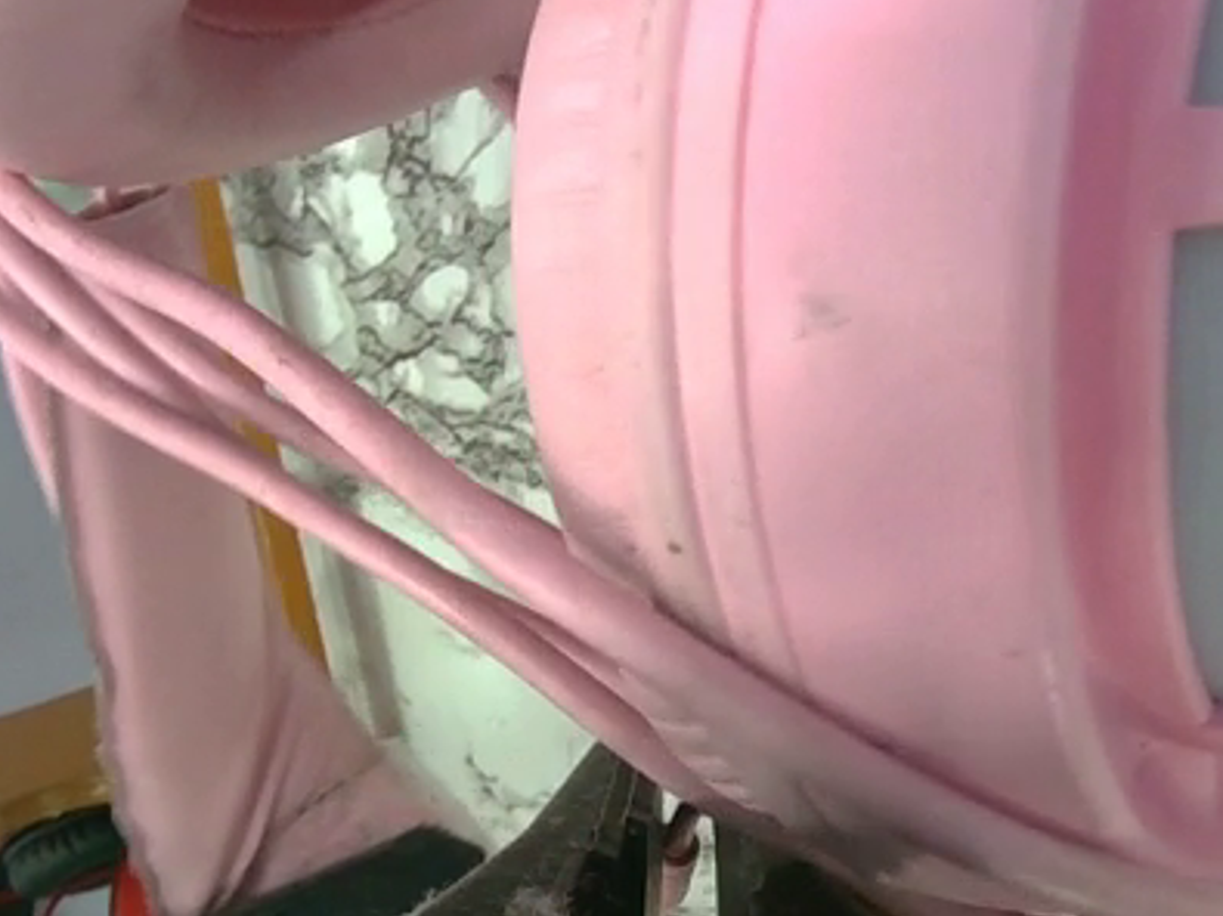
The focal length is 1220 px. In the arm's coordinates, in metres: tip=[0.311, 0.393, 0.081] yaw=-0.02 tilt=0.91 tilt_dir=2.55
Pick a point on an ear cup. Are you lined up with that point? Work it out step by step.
Ear cup: pixel (255, 60)
Going straight down, the gripper lands at: (1011, 642)
Error right in the picture ~ -0.025 m
Error up in the picture ~ 0.084 m
Picture right, in the arm's axes = (cos(yaw), sin(yaw)) = (cos(-0.02), sin(-0.02)) = (1.000, -0.020)
Picture up, in the arm's axes = (-sin(yaw), cos(yaw)) = (0.020, 1.000)
Move = error right * picture right + error up * picture up = -0.025 * (1.000, -0.020) + 0.084 * (0.020, 1.000) = (-0.023, 0.085) m
New position = tip + move = (0.311, 0.393) + (-0.023, 0.085) = (0.288, 0.478) m
Length of the move = sqrt((-0.023)**2 + 0.085**2) = 0.088 m
Lined up (within 0.02 m)? 0.088 >= 0.02, so no
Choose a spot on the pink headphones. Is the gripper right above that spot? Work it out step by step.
Pink headphones: pixel (1032, 276)
Going straight down, the gripper lands at: (1011, 642)
Error right in the picture ~ 0.054 m
Error up in the picture ~ 0.068 m
Picture right, in the arm's axes = (cos(yaw), sin(yaw)) = (cos(-0.02), sin(-0.02)) = (1.000, -0.020)
Picture up, in the arm's axes = (-sin(yaw), cos(yaw)) = (0.020, 1.000)
Move = error right * picture right + error up * picture up = 0.054 * (1.000, -0.020) + 0.068 * (0.020, 1.000) = (0.055, 0.067) m
New position = tip + move = (0.311, 0.393) + (0.055, 0.067) = (0.366, 0.460) m
Length of the move = sqrt(0.055**2 + 0.067**2) = 0.087 m
Lined up (within 0.02 m)? 0.087 >= 0.02, so no
